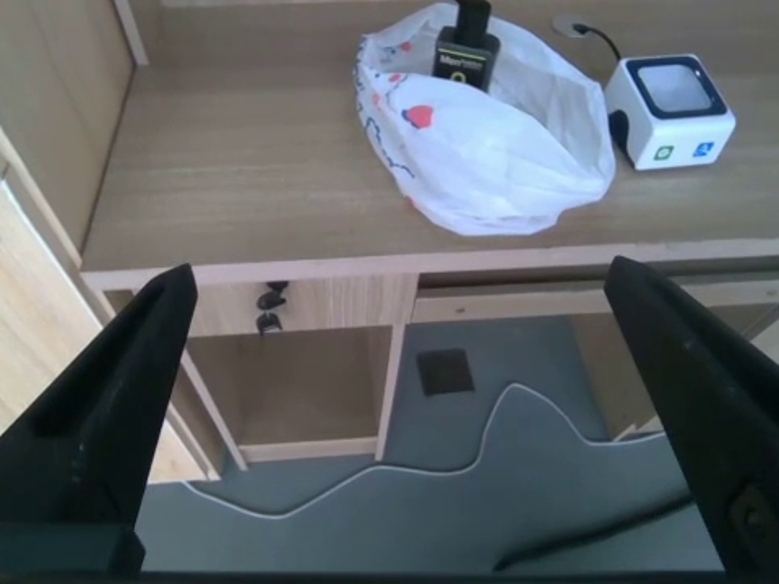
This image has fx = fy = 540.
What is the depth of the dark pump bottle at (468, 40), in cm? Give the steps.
True size ≈ 5.8 cm
Edges: (441, 33), (499, 49)
Size in pixels = sqrt((499 - 441)^2 + (49 - 33)^2) = 60 px
Distance = focal length * true size / size in pixels = 540 * 5.8 / 60 = 52.2 cm
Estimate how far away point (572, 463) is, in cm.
104.1
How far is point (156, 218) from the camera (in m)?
0.502
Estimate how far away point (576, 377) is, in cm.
113.6
